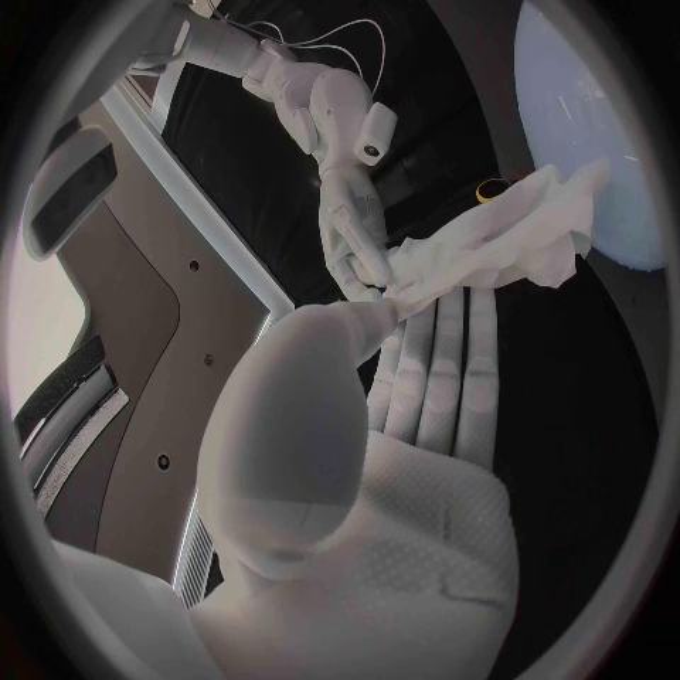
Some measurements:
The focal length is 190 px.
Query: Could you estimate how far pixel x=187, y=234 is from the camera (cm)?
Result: 104.2 cm from the camera.
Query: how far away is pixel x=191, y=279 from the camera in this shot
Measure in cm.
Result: Looks like 104.4 cm.
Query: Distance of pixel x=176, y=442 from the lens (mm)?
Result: 819 mm from the camera.
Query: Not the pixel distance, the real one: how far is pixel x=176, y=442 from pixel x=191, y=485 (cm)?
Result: I get 22.9 cm.
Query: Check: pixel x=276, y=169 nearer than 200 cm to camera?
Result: yes
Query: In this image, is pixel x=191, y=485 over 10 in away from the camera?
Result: yes
